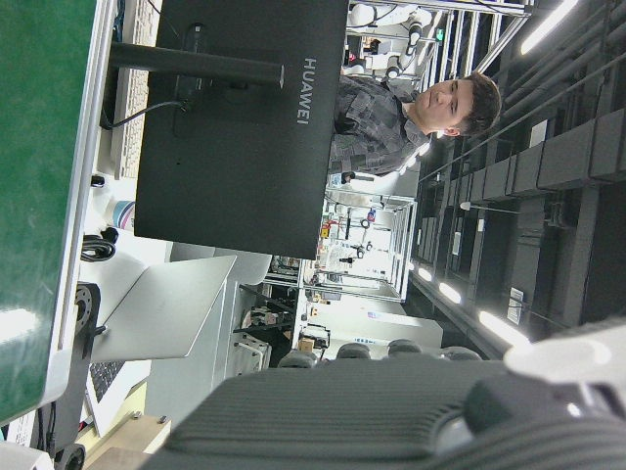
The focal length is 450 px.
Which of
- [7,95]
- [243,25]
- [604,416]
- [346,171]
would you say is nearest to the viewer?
[604,416]

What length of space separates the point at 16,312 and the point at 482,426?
0.278 metres

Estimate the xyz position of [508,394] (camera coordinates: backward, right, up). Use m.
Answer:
(-0.078, 0.033, -0.027)

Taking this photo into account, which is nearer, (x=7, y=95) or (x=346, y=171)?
(x=7, y=95)

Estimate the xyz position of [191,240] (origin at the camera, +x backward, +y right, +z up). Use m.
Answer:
(-0.761, -0.206, -0.003)

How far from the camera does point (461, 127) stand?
1.402 meters

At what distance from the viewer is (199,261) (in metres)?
0.979

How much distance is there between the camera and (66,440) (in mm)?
789

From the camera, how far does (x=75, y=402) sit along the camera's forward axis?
0.806 metres

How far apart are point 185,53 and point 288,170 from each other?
0.229 m

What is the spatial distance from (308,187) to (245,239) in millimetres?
136

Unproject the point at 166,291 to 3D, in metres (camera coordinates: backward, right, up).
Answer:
(-0.925, -0.301, -0.108)

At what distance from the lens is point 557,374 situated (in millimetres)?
81

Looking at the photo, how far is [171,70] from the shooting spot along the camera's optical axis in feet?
2.189

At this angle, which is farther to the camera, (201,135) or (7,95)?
(201,135)

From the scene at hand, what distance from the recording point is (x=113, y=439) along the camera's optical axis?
0.948 m

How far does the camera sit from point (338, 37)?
0.725 meters

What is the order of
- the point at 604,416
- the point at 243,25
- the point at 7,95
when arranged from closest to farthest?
the point at 604,416 → the point at 7,95 → the point at 243,25

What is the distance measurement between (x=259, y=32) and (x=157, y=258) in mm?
540

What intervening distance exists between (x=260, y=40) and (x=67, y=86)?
1.693 ft

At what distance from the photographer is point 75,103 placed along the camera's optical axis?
0.289 meters

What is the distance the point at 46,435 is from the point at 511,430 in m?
0.854

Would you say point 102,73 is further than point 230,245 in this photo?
No
